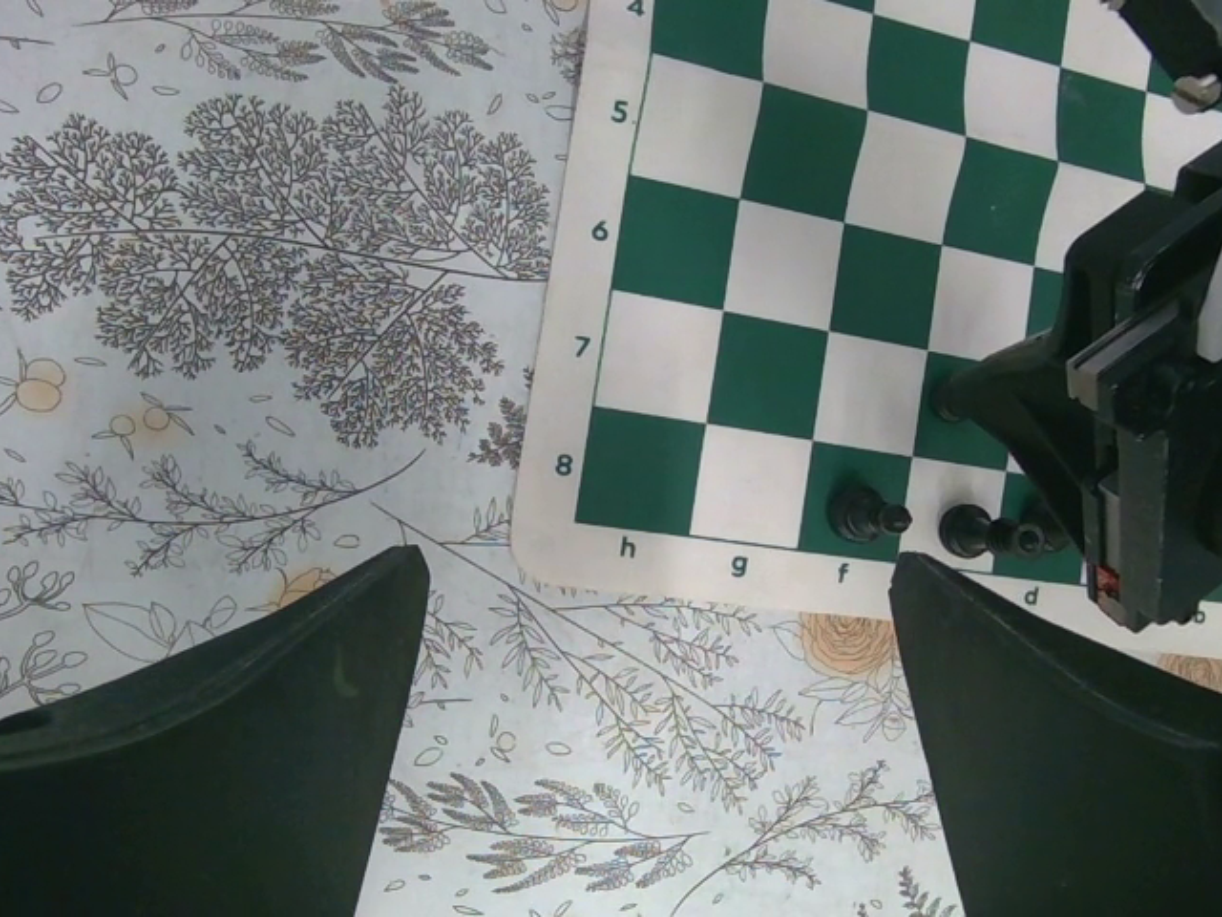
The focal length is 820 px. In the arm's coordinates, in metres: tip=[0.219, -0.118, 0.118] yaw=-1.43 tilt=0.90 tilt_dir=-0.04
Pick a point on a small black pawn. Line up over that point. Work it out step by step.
Small black pawn: at (863, 516)
Spot straight below the gripper: (588, 527)
Gap right in the image ≈ 0.089 m
Gap up in the image ≈ 0.003 m
Image right, in the arm's axes = (cos(yaw), sin(yaw)) = (cos(-1.43), sin(-1.43)) = (0.140, -0.990)
Image up, in the arm's axes = (-sin(yaw), cos(yaw)) = (0.990, 0.140)
Move = gap right × image right + gap up × image up = 0.089 × (0.140, -0.990) + 0.003 × (0.990, 0.140) = (0.015, -0.088) m
New position = tip + move = (0.219, -0.118) + (0.015, -0.088) = (0.234, -0.206) m
Length of the move = √(0.015² + (-0.088)²) = 0.089 m
Already lined up (within 0.02 m)? 0.089 ≥ 0.02, so no
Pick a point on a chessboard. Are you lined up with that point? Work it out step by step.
Chessboard: at (852, 161)
Spot straight below the gripper: (588, 527)
Gap right in the image ≈ 0.089 m
Gap up in the image ≈ 0.122 m
Image right, in the arm's axes = (cos(yaw), sin(yaw)) = (cos(-1.43), sin(-1.43)) = (0.140, -0.990)
Image up, in the arm's axes = (-sin(yaw), cos(yaw)) = (0.990, 0.140)
Move = gap right × image right + gap up × image up = 0.089 × (0.140, -0.990) + 0.122 × (0.990, 0.140) = (0.133, -0.071) m
New position = tip + move = (0.219, -0.118) + (0.133, -0.071) = (0.352, -0.189) m
Length of the move = √(0.133² + (-0.071)²) = 0.151 m
Lined up (within 0.02 m)? 0.151 ≥ 0.02, so no
